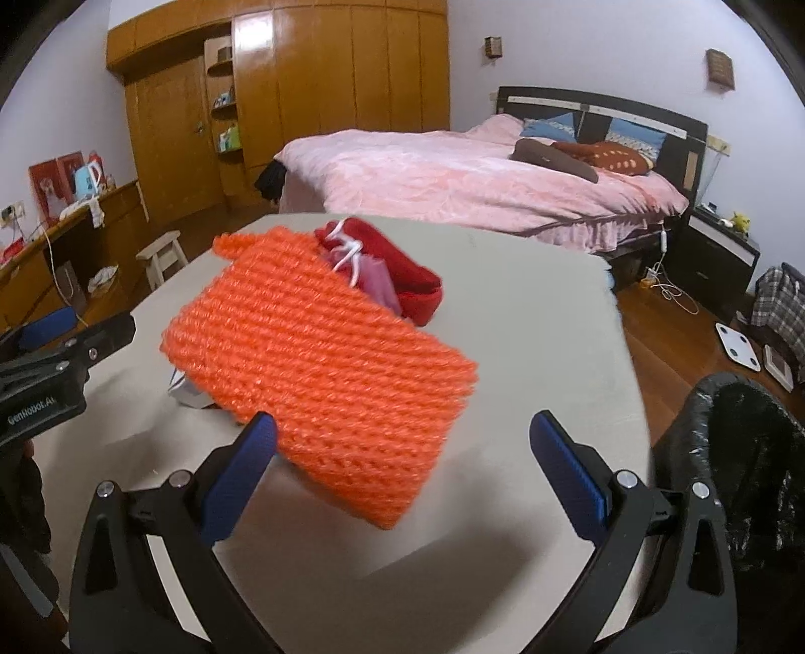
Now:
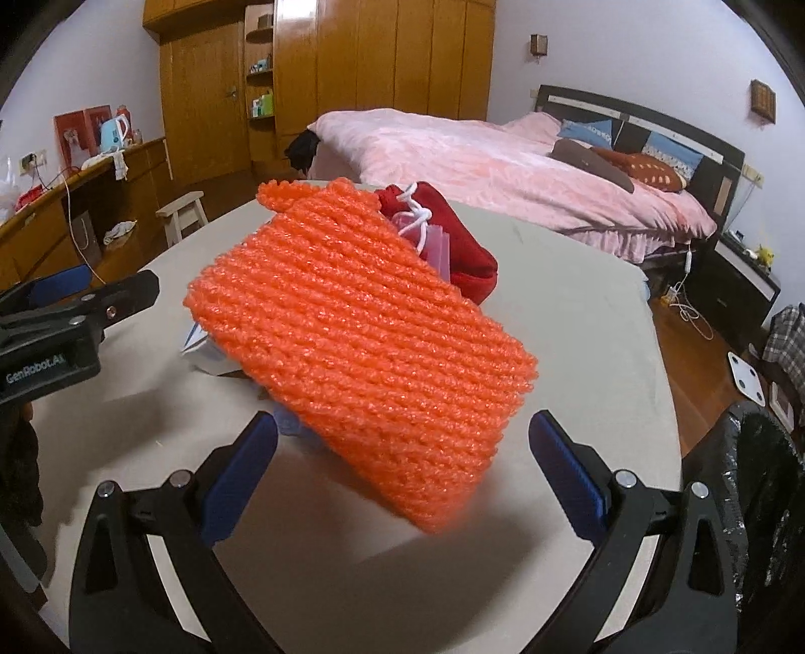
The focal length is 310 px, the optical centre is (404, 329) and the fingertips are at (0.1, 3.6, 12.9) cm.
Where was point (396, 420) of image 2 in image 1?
[338, 430]
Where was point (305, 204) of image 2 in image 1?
[248, 254]
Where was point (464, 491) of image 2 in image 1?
[409, 488]
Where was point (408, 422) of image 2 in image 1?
[349, 431]
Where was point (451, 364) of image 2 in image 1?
[388, 377]
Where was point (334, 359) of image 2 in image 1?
[281, 383]
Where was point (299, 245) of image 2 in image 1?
[246, 290]
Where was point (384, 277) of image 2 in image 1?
[321, 309]
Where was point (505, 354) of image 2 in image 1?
[440, 363]
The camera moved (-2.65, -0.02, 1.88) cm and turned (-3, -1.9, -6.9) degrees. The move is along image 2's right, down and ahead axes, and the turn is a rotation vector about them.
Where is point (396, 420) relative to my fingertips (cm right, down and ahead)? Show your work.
Same point in image 1: (338, 430)
Lens distortion: too large to triangulate
Depth: about 11.7 cm
Right of the camera = (x - centre x) * depth / focal length = (396 - 404) * 11.7 / 310 = -0.3 cm
Down from the camera = (y - centre y) * depth / focal length = (420 - 329) * 11.7 / 310 = 3.4 cm
Offset = (right, down, depth) - fingertips = (-0.3, 3.4, 11.7) - (0.1, 3.6, 12.9) = (-0.4, -0.2, -1.2) cm
Between the fingers? yes
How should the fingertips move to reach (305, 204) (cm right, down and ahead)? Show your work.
Same point in image 1: (248, 254)
Lens distortion: too large to triangulate
Depth: about 12.2 cm
Right of the camera: about -4.3 cm
Down from the camera: about -5.5 cm
Offset = (right, down, depth) - fingertips = (-4.3, -5.5, 12.2) - (0.1, 3.6, 12.9) = (-4.4, -9.1, -0.7) cm
Between the fingers? no
